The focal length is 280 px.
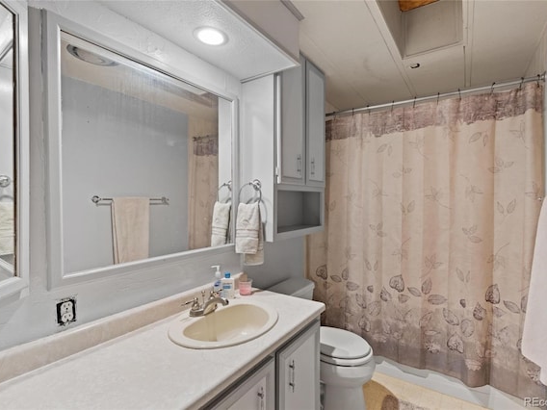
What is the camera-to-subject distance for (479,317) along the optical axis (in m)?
1.81

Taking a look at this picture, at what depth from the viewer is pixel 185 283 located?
1371 millimetres

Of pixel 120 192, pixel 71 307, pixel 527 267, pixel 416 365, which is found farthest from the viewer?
pixel 416 365

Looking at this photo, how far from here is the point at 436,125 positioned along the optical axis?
6.32ft

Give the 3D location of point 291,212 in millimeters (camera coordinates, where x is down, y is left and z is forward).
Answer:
(57, -143, 2207)

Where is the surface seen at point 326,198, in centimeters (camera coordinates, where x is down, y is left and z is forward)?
(-5, -45, 234)

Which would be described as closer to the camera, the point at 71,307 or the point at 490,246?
the point at 71,307

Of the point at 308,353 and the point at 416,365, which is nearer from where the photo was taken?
the point at 308,353

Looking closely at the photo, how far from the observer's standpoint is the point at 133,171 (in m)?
1.22

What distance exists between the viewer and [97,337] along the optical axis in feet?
3.32

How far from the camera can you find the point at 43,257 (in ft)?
3.06

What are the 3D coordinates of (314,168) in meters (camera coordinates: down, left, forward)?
(-0.26, -0.30, 2.01)

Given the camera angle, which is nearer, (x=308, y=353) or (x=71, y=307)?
(x=71, y=307)

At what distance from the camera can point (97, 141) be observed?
3.61 feet

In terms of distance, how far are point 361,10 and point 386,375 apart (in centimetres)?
245

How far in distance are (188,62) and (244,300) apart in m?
1.24

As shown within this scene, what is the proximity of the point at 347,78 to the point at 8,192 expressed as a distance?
2118 mm

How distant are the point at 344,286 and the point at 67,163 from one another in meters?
2.01

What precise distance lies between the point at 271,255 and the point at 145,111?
1.19 metres

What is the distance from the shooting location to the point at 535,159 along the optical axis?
5.30 feet

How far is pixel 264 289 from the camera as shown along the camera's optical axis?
185 cm

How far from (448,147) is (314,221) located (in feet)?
3.56

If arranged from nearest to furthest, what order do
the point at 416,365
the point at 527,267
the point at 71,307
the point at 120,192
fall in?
1. the point at 71,307
2. the point at 120,192
3. the point at 527,267
4. the point at 416,365
